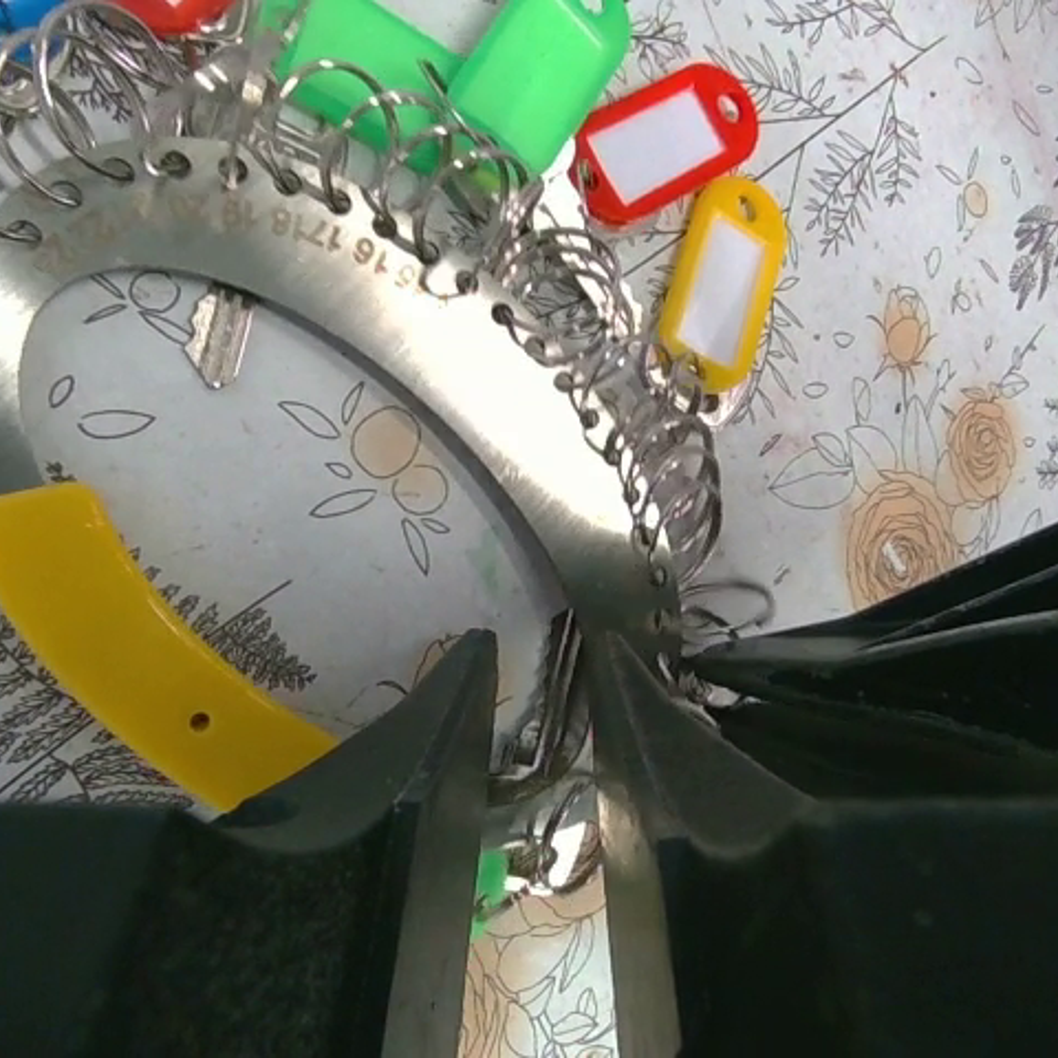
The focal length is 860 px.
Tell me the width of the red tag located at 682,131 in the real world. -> About 0.8 in
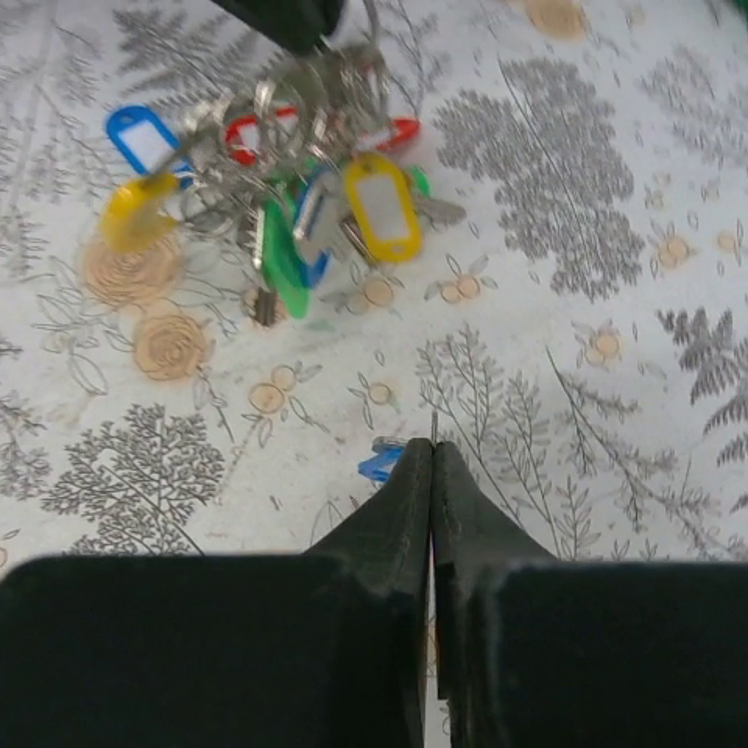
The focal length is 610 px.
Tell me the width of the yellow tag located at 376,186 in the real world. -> About 0.9 in
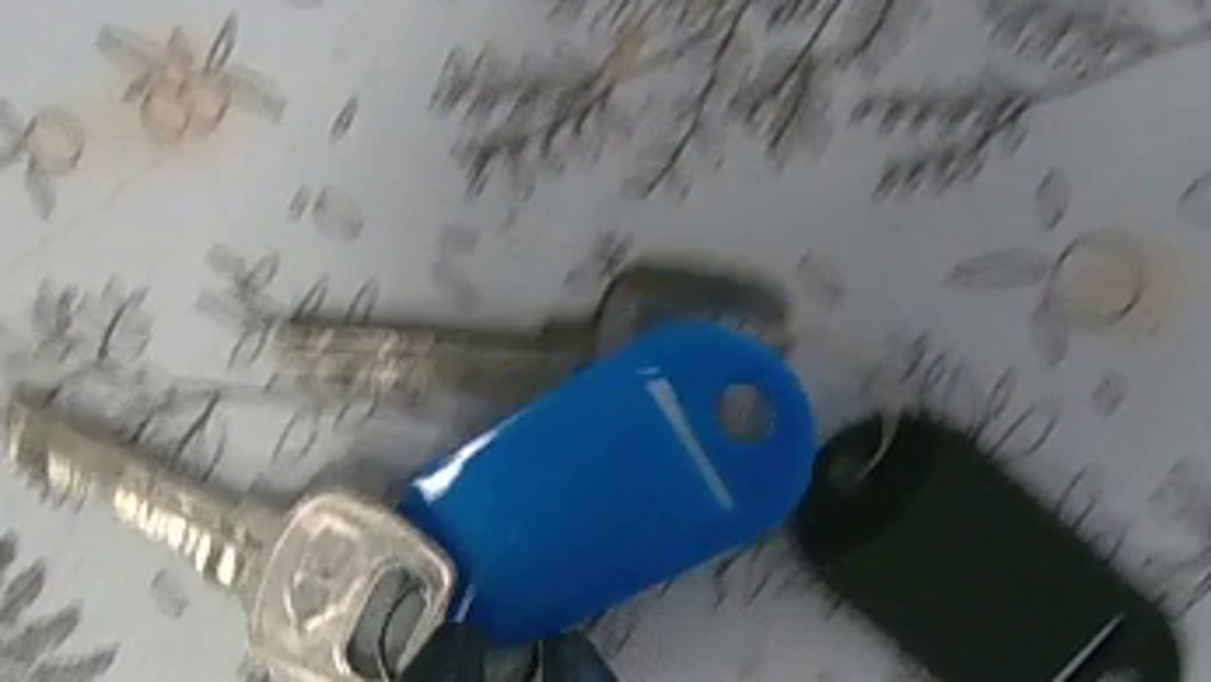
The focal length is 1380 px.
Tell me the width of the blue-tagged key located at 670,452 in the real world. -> About 0.9 in
